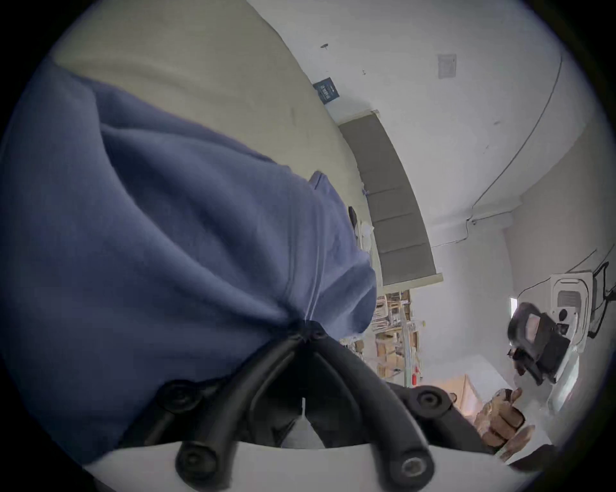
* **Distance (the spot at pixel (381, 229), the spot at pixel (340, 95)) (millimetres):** 938
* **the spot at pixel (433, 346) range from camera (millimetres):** 3923
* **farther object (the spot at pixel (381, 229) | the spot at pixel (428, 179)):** spot at pixel (428, 179)
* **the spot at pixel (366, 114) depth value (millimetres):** 1040
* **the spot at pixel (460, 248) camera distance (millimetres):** 4332
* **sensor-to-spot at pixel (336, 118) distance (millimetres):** 1130
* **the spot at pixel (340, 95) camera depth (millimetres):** 927
